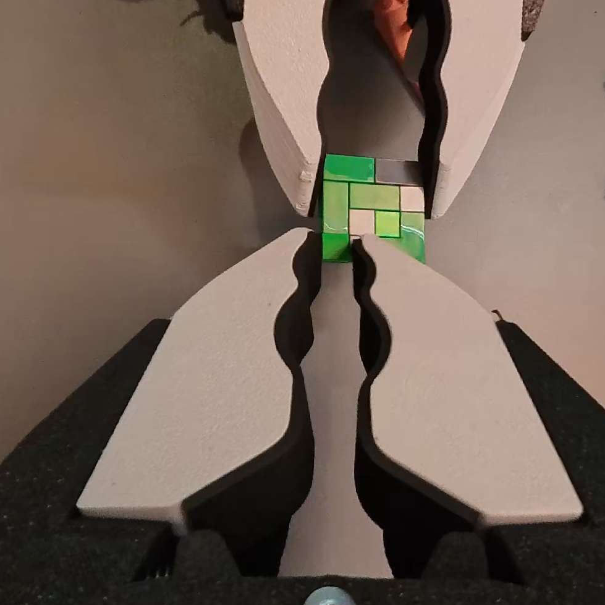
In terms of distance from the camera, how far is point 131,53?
0.204m

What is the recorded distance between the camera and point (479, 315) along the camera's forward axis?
95 millimetres

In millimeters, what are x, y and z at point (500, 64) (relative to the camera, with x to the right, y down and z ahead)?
(56, -67, 133)

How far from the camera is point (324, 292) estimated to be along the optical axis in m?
0.197

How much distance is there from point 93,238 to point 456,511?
0.565 ft

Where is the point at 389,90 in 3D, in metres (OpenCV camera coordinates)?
(0.038, -0.092, 0.208)

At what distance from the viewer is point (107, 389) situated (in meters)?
0.083

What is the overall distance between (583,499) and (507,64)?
0.385 ft

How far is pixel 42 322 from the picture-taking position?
0.191 meters

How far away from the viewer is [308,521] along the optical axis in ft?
0.615

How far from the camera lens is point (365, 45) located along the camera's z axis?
210 millimetres

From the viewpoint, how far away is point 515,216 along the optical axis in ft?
0.671

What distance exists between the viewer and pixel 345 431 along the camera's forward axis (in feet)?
0.629

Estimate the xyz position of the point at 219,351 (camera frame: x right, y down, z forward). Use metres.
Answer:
(-0.014, 0.008, 0.089)
